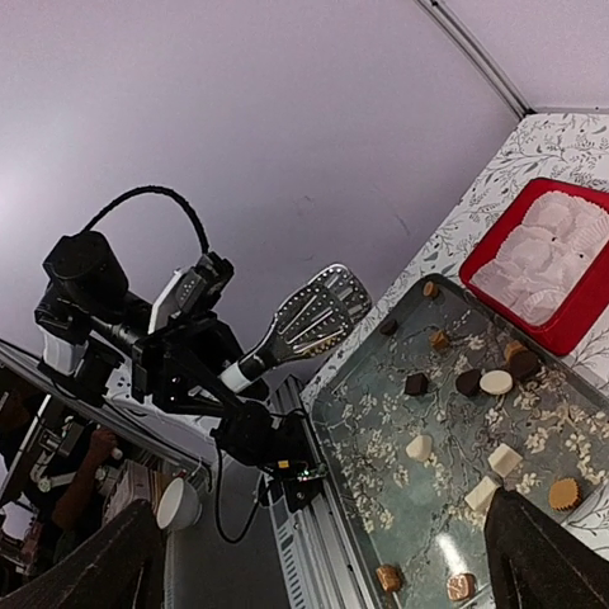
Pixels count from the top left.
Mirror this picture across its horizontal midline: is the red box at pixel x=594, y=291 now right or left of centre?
right
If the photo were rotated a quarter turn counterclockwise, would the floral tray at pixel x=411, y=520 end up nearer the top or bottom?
top
